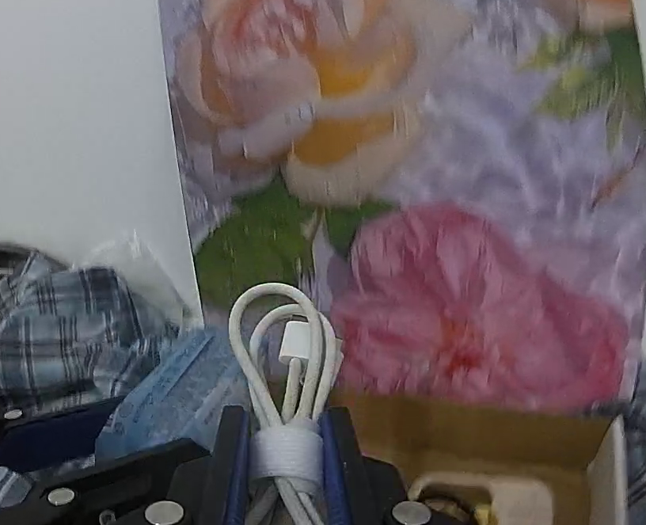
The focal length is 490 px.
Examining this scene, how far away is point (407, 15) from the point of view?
0.743 ft

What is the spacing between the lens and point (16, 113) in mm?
424

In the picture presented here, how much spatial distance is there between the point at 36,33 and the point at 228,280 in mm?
310

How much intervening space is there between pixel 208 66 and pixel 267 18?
2.13 inches

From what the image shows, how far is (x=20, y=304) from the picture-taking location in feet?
1.128

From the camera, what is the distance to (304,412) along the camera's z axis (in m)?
0.124

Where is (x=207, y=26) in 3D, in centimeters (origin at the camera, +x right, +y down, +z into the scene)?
(-7.2, -15.5, 28.5)

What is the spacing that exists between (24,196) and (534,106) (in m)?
0.514

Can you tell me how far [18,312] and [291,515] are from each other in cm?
33.7

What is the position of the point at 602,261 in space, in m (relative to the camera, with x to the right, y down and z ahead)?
(0.137, -0.002, 0.211)

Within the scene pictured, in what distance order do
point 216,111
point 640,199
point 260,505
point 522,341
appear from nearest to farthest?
point 260,505 → point 640,199 → point 522,341 → point 216,111

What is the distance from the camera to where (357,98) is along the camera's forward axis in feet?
0.828

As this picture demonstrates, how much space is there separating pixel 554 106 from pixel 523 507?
7.22 inches

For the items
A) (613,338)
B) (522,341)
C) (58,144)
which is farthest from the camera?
(58,144)

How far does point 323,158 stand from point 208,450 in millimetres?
182

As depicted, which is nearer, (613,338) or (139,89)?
(613,338)

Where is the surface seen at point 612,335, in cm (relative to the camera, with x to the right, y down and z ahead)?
(14.8, 3.4, 21.5)

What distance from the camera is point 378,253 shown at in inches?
10.63

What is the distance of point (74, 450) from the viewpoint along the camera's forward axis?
142 millimetres

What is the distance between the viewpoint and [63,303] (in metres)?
0.361

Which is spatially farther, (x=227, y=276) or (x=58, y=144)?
(x=58, y=144)

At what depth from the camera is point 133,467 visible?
115mm

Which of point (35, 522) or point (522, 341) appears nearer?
point (35, 522)
